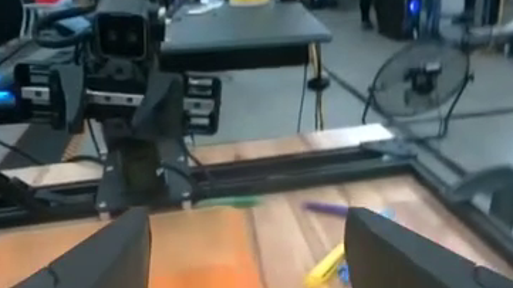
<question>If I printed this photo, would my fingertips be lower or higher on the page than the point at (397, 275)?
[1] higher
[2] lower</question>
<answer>1</answer>
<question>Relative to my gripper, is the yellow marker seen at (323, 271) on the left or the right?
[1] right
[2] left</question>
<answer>1</answer>
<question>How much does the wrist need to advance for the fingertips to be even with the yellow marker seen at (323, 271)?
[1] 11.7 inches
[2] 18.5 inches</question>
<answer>1</answer>
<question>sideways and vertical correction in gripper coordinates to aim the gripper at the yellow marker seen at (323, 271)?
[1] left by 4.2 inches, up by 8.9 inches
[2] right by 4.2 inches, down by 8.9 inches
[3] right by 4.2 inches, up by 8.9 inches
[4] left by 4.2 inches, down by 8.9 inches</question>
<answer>2</answer>
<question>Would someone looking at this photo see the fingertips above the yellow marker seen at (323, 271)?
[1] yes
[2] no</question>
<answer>1</answer>
